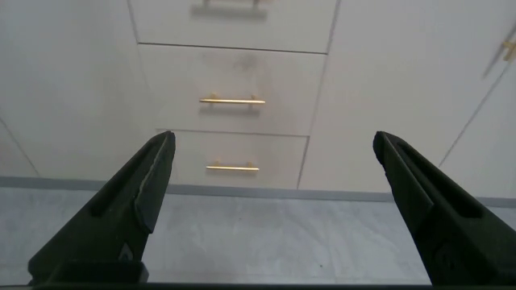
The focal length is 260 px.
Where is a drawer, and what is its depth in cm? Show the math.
Position in the image: (190, 72)
Endpoints: (150, 86), (316, 95)
Size in the image = sqrt((316 - 150)^2 + (95 - 86)^2) = 166 px
Actual size ≈ 37.9 cm
Distance from the camera = focal length * actual size / size in the image = 260 * 37.9 / 166 = 59.4 cm
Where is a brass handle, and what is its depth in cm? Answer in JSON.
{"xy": [219, 167], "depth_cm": 72.9}
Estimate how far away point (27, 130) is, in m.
0.70
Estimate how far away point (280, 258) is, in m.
0.74
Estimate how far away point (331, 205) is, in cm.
88.7
